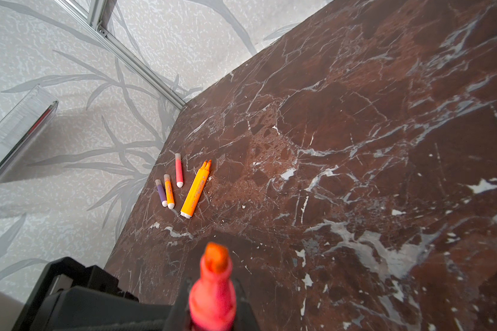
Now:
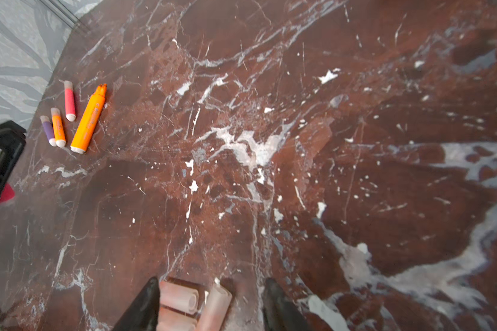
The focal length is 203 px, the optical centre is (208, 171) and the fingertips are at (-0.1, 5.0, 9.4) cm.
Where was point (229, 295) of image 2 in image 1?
out of view
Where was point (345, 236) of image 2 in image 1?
out of view
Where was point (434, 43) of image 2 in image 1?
out of view
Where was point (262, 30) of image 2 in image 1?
[376, 125]
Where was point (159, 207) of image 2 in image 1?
[268, 293]
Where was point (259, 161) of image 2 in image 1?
[393, 271]
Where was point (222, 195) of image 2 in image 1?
[345, 301]
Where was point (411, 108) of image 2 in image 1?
out of view
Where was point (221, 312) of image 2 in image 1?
out of view
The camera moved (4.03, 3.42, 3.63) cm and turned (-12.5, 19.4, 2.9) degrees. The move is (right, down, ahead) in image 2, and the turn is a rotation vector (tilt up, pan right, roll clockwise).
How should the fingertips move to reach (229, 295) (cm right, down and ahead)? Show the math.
Same point in image 1: out of view, so can't triangulate
Estimated depth ~ 14.3 cm
Right of the camera ~ 1.5 cm
Down from the camera ~ 8.2 cm
From the fingertips = (right, down, depth) - fingertips = (1.5, 8.2, 14.3) - (-0.1, 5.0, 9.4) = (1.6, 3.2, 4.9) cm
Between the fingers? no
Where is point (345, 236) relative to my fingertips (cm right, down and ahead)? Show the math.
Same point in image 1: out of view, so can't triangulate
Estimated depth ~ 12.4 cm
Right of the camera ~ 8.4 cm
Down from the camera ~ 3.8 cm
From the fingertips = (right, down, depth) - fingertips = (8.4, 3.8, 12.4) - (-0.1, 5.0, 9.4) = (8.5, -1.2, 3.0) cm
Between the fingers? no
